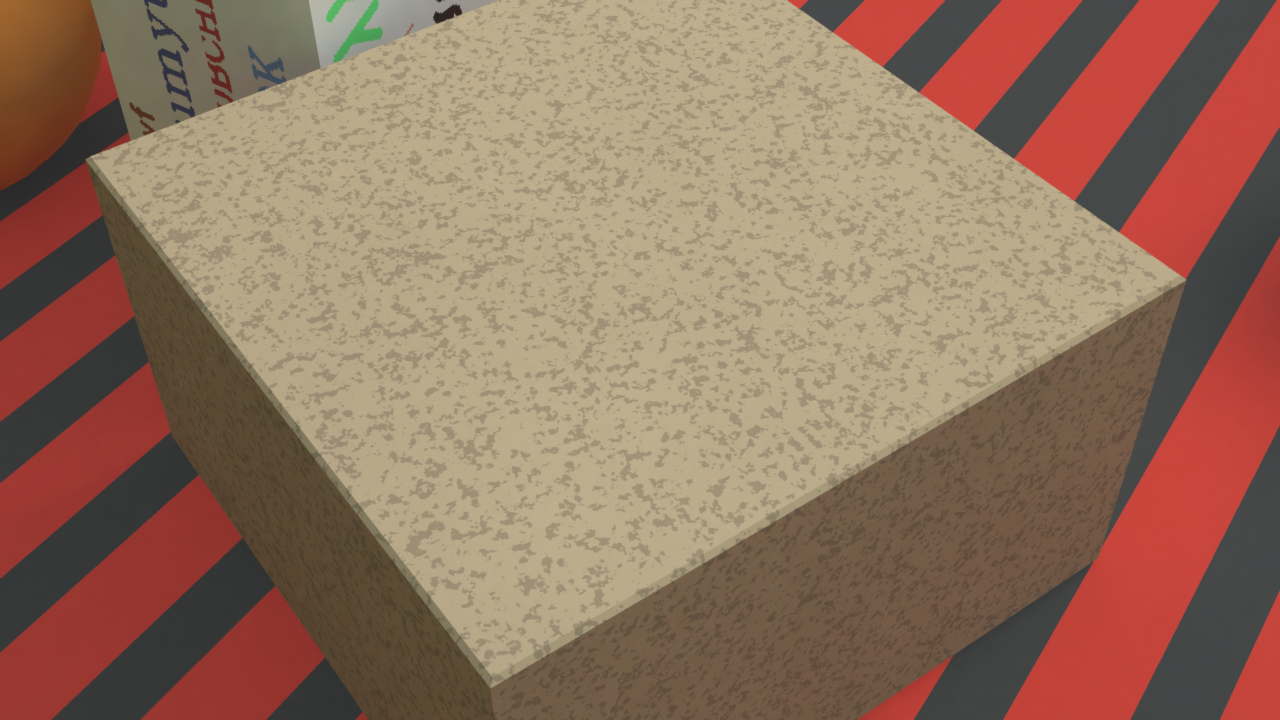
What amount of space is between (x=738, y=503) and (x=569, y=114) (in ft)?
0.302

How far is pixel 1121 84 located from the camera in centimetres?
40.8

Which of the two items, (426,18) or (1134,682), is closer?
(1134,682)

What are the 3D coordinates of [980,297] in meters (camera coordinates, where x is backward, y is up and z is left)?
(-0.247, 0.010, -0.052)

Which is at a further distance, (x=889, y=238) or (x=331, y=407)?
(x=889, y=238)

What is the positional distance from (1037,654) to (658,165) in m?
0.110

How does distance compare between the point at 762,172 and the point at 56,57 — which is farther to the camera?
the point at 56,57

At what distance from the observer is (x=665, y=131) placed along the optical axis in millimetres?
277

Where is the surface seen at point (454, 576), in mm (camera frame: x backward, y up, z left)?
(-210, -28, 24)

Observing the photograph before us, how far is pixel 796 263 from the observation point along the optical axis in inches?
9.96

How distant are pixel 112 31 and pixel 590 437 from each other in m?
0.162

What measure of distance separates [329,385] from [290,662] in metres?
0.074

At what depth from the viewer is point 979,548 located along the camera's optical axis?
0.867 ft

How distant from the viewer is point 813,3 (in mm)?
435

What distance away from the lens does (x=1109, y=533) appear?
306 mm

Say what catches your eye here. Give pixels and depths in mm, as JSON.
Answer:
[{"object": "box", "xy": [634, 361], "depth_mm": 238}]

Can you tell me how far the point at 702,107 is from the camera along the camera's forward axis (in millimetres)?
282

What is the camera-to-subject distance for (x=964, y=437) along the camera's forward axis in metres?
0.237
